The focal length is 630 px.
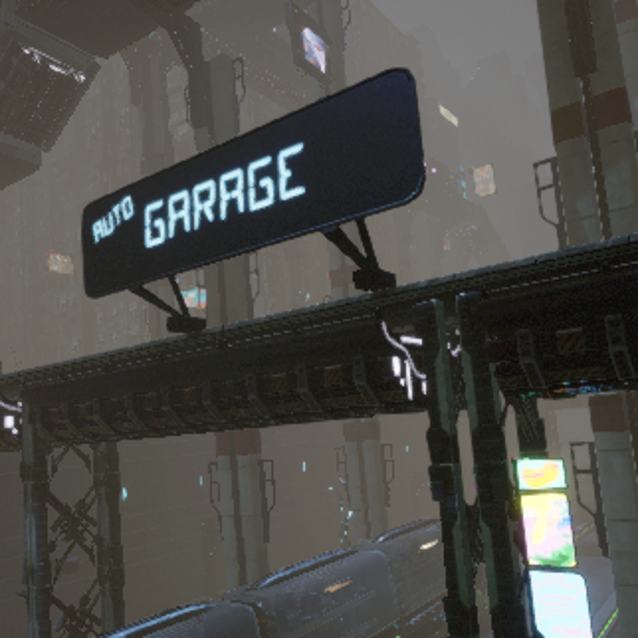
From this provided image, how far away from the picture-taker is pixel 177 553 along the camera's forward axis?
126 feet

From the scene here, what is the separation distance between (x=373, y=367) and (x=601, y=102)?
13073 millimetres

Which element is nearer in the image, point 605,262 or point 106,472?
point 605,262

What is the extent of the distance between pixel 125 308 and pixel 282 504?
39430 mm

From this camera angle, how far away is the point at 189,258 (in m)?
11.5

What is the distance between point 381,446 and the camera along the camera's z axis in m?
35.0

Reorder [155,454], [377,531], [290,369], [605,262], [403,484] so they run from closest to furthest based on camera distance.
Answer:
[605,262] → [290,369] → [377,531] → [155,454] → [403,484]

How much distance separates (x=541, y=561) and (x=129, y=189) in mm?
10195

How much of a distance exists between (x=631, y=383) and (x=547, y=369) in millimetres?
1263

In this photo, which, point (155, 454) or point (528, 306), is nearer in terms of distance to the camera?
point (528, 306)

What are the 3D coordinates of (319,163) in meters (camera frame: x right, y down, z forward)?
(0.01, -2.39, 10.07)

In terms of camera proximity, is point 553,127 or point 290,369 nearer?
point 290,369

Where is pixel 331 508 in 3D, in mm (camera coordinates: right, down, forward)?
(1069, 16197, 52883)

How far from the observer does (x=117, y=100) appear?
80493 mm

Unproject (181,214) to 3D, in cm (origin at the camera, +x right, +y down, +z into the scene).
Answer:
(-254, -187, 1177)

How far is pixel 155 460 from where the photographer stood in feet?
126

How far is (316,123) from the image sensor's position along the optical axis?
1020 centimetres

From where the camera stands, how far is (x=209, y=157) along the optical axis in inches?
453

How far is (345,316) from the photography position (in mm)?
12920

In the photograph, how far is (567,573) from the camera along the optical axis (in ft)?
32.9

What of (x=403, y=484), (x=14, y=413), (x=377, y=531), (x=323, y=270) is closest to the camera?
(x=14, y=413)

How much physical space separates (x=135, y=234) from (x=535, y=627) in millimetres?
10068

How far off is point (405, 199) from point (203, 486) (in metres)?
35.9
